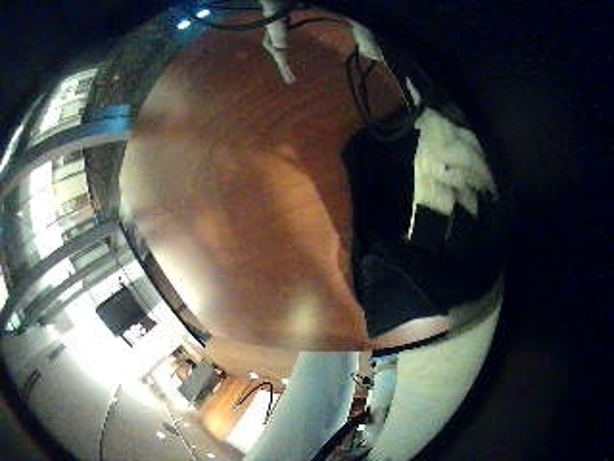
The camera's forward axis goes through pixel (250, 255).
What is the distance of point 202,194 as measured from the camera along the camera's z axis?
0.19 metres

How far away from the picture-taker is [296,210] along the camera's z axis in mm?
140

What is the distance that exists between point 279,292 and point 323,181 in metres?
0.16

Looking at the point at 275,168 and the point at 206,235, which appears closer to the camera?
the point at 275,168

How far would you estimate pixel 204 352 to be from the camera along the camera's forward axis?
13.421ft

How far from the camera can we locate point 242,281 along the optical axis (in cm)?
23.3

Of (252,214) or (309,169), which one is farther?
(252,214)

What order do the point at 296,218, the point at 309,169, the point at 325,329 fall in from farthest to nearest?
the point at 325,329 > the point at 296,218 > the point at 309,169

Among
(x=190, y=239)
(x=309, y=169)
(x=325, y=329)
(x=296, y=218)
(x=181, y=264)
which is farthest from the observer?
(x=181, y=264)

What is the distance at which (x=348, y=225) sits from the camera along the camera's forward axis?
121 mm

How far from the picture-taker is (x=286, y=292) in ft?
0.65

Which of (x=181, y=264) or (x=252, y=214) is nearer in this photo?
(x=252, y=214)

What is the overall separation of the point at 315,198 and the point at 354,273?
9.2 centimetres

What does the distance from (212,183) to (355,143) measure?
16.5 centimetres

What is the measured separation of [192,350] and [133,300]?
315.6 cm

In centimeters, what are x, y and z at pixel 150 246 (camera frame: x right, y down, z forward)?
(-29.2, -2.6, 37.2)

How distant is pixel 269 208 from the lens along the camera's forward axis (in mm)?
154

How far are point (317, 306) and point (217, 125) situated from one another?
26.5cm

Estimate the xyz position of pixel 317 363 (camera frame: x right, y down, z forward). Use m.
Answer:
(0.457, 0.733, 0.765)

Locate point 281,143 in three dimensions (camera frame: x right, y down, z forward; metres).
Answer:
(0.030, -0.108, 0.114)

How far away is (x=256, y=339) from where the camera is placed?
0.31 m

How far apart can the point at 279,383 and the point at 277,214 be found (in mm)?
3851

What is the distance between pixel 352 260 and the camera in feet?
0.43
